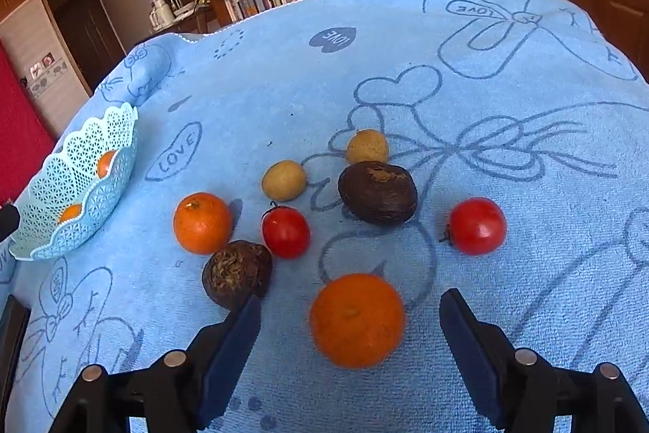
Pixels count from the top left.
Q1. camera to the red tomato at (286,232) distance pls
[cm] Round it. Reply in plain English.
A1. Roughly 16 centimetres.

Q2. Any idea how wide the dark brown fruit at (379,193) is (cm)? Round it. Reply in plain English.
A2. Maybe 4 centimetres.

Q3. Is the blue cloth at (495,92) nearer the camera than the dark brown fruit at (379,193), or is it the reverse? Reply in plain English.
A3. the dark brown fruit

Q4. Please check if the red tomato at (286,232)'s width goes beyond 4.7 centimetres. True or false?
A4. False.

